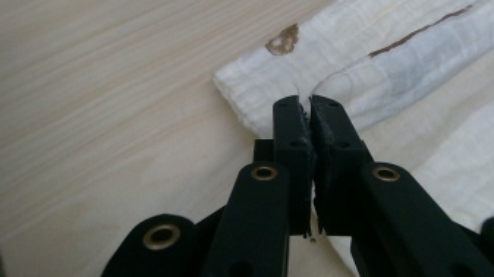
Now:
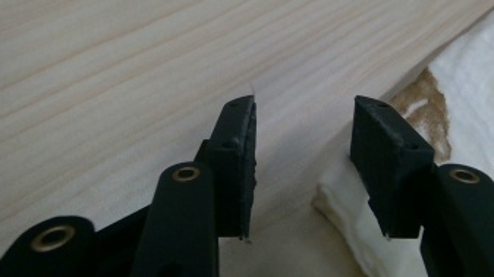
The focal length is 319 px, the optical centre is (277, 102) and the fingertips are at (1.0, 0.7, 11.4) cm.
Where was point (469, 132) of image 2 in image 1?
[313, 43]
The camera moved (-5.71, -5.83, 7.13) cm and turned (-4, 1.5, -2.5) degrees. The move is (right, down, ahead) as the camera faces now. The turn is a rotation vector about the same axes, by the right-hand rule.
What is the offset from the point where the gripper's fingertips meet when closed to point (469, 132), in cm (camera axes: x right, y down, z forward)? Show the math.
In image 1: (313, 43)
Lens distortion: small
Corrected for the turn = (313, 43) rotated by (4, -1.5, 2.5) degrees = (308, 21)
Parallax in x = 308 - 469 = -161 px
Pixels from centre = 308 - 277 = 31 px
Depth = (focal length * move right - pixels from centre * move ahead) / parallax = (319 * (-5.71) - 31 * 7.13) / (-161) = (-1821.49 - 221.03) / (-161) = -2042.52 / (-161) = 12.7 cm
Right of the camera = (x - centre x) * depth / focal length = (469 - 277) * 12.7 / 319 = 7.6 cm
Down from the camera = (y - centre y) * depth / focal length = (132 - 102) * 12.7 / 319 = 1.2 cm
From the fingertips = (right, down, depth) - fingertips = (7.6, 1.2, 12.7) - (1.0, 0.7, 11.4) = (6.6, 0.5, 1.3) cm
Is that point where the fingertips would close? no
